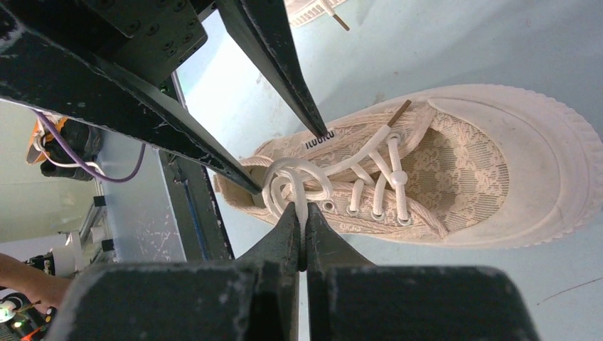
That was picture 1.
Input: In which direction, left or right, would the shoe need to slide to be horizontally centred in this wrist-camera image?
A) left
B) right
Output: A
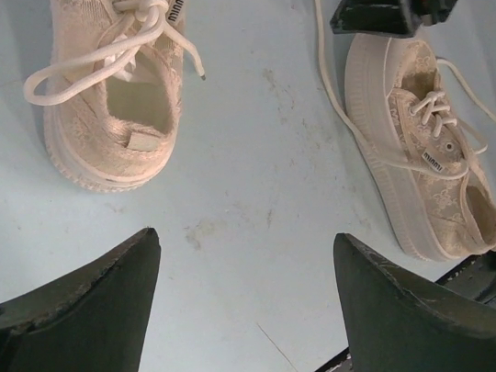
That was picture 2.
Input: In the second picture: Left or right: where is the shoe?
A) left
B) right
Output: A
